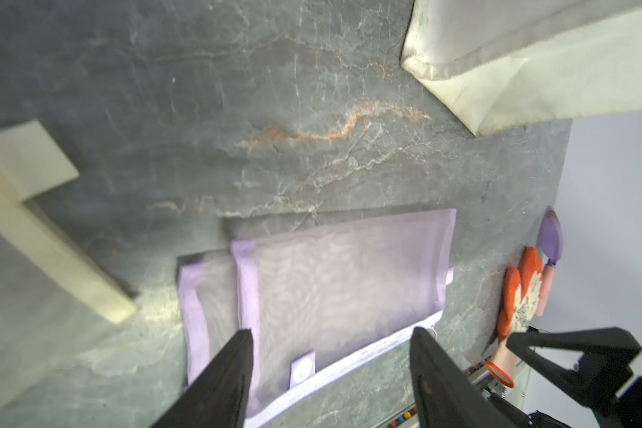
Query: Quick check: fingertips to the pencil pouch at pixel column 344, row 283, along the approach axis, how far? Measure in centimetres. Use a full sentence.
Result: The along-axis distance from the fingertips to the pencil pouch at pixel column 344, row 283 works out to 9.2 centimetres.
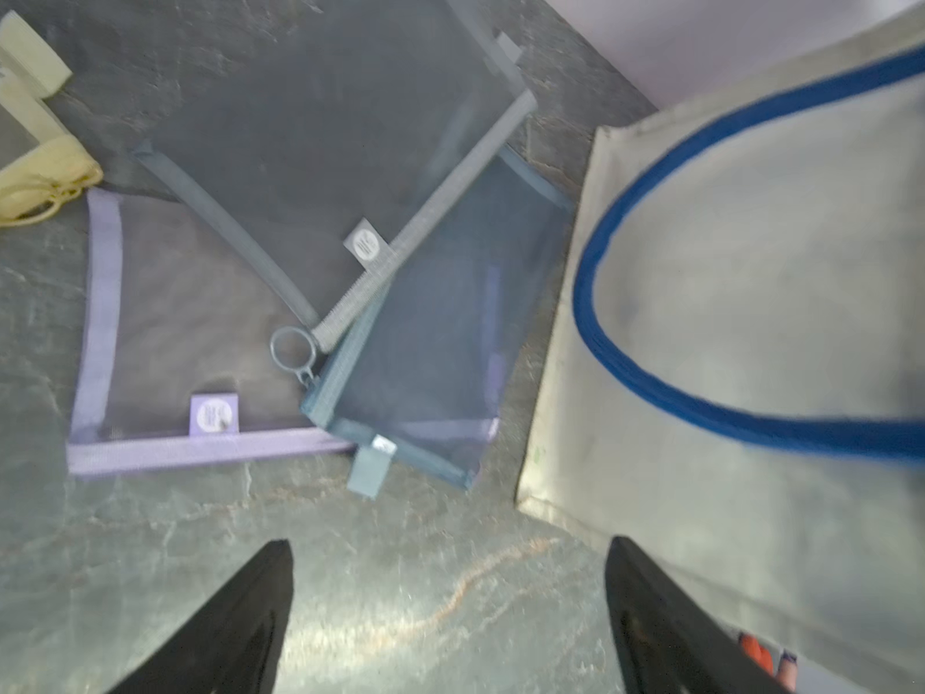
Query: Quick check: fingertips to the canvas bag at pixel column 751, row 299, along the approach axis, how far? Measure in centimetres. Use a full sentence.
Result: The along-axis distance from the fingertips to the canvas bag at pixel column 751, row 299 works out to 11.0 centimetres.
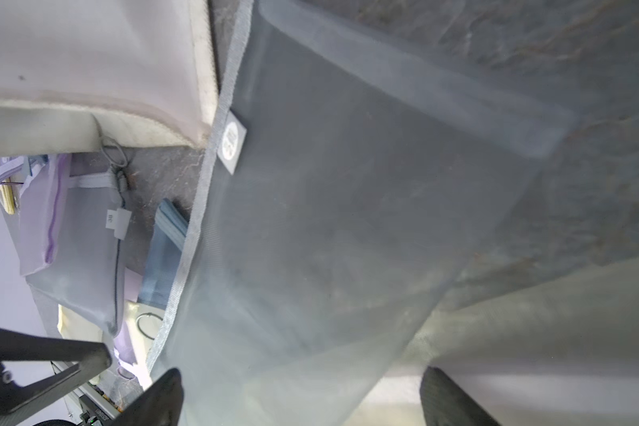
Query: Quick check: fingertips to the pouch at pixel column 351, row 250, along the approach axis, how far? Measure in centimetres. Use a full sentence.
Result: The along-axis distance from the fingertips to the pouch at pixel column 351, row 250 works out to 3.8 centimetres.
